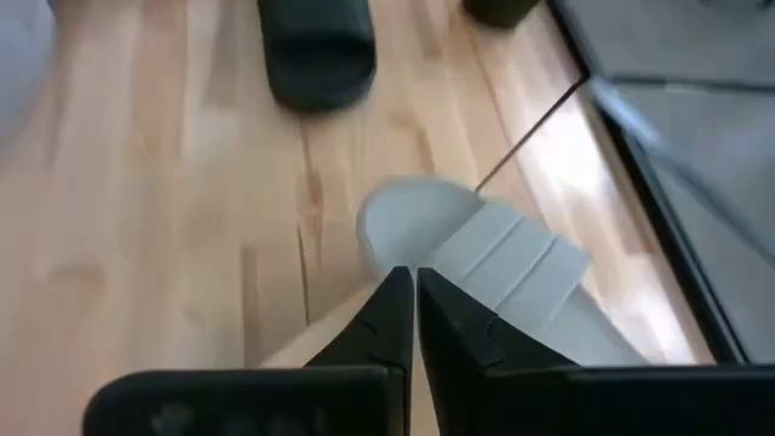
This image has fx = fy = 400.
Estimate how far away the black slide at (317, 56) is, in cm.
36.7
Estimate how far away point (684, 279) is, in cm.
37.9
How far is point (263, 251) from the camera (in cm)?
30.1
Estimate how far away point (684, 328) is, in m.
0.361
